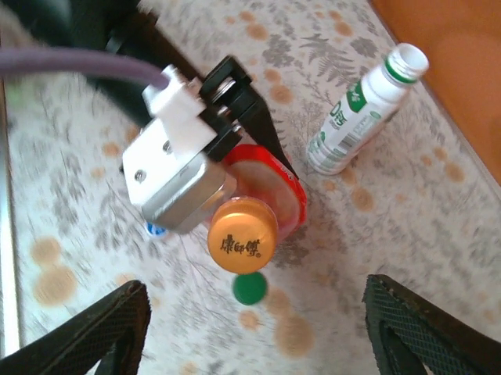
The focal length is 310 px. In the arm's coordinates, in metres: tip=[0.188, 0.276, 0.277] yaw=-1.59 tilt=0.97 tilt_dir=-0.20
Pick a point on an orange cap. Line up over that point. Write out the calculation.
Orange cap: pixel (243, 235)
Spot straight below the gripper: (194, 331)
Offset right in the picture ~ 0.000 m
Offset up in the picture ~ 0.027 m
Picture right, in the arm's axes = (cos(yaw), sin(yaw)) = (cos(-1.59), sin(-1.59)) = (-0.019, -1.000)
Picture up, in the arm's axes = (-sin(yaw), cos(yaw)) = (1.000, -0.019)
Move = offset right * picture right + offset up * picture up = 0.000 * (-0.019, -1.000) + 0.027 * (1.000, -0.019) = (0.027, -0.001) m
Goal = tip + move = (0.188, 0.276) + (0.027, -0.001) = (0.215, 0.275) m
Distance to move = sqrt(0.027**2 + (-0.001)**2) = 0.027 m
Lined up to begin with (within 0.02 m)? 0.027 >= 0.02, so no
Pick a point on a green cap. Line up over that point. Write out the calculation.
Green cap: pixel (250, 288)
Spot straight below the gripper: (194, 331)
Offset right in the picture ~ 0.062 m
Offset up in the picture ~ 0.046 m
Picture right, in the arm's axes = (cos(yaw), sin(yaw)) = (cos(-1.59), sin(-1.59)) = (-0.019, -1.000)
Picture up, in the arm's axes = (-sin(yaw), cos(yaw)) = (1.000, -0.019)
Move = offset right * picture right + offset up * picture up = 0.062 * (-0.019, -1.000) + 0.046 * (1.000, -0.019) = (0.045, -0.063) m
Goal = tip + move = (0.188, 0.276) + (0.045, -0.063) = (0.233, 0.213) m
Distance to move = sqrt(0.045**2 + (-0.063)**2) = 0.077 m
Lined up to begin with (within 0.02 m)? 0.077 >= 0.02, so no
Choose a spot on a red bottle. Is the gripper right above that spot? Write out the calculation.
Red bottle: pixel (270, 184)
Spot straight below the gripper: (194, 331)
Offset right in the picture ~ 0.020 m
Offset up in the picture ~ 0.063 m
Picture right, in the arm's axes = (cos(yaw), sin(yaw)) = (cos(-1.59), sin(-1.59)) = (-0.019, -1.000)
Picture up, in the arm's axes = (-sin(yaw), cos(yaw)) = (1.000, -0.019)
Move = offset right * picture right + offset up * picture up = 0.020 * (-0.019, -1.000) + 0.063 * (1.000, -0.019) = (0.063, -0.021) m
Goal = tip + move = (0.188, 0.276) + (0.063, -0.021) = (0.251, 0.255) m
Distance to move = sqrt(0.063**2 + (-0.021)**2) = 0.066 m
Lined up (within 0.02 m)? 0.066 >= 0.02, so no
